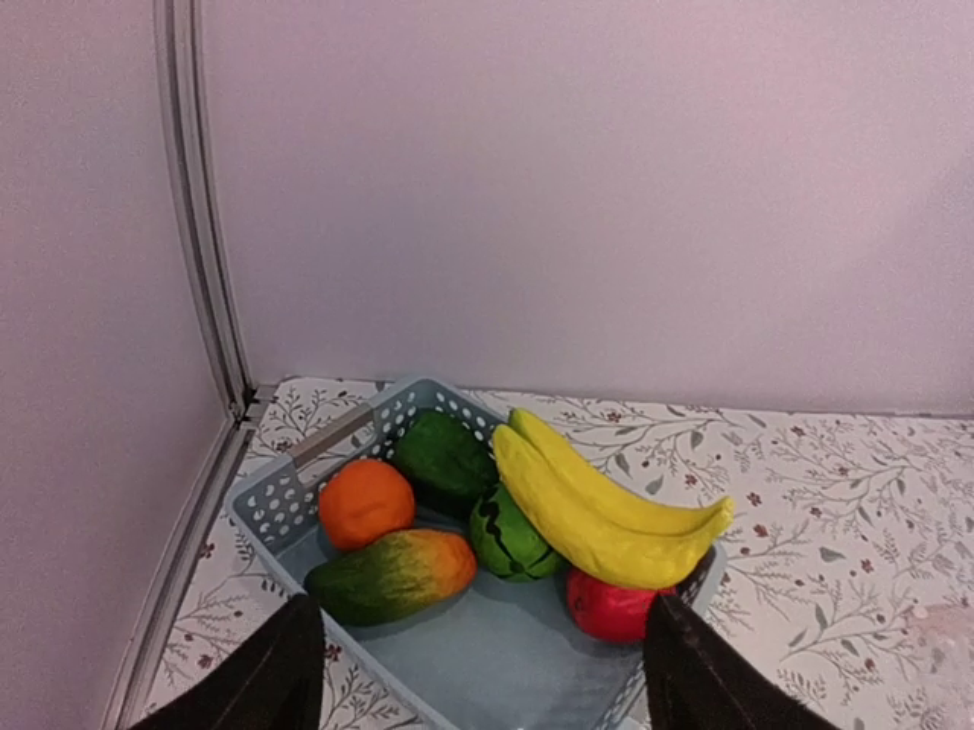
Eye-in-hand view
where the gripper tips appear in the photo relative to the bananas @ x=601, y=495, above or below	below
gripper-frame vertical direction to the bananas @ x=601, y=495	down
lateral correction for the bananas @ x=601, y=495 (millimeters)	right by 79
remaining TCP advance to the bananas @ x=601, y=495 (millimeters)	201
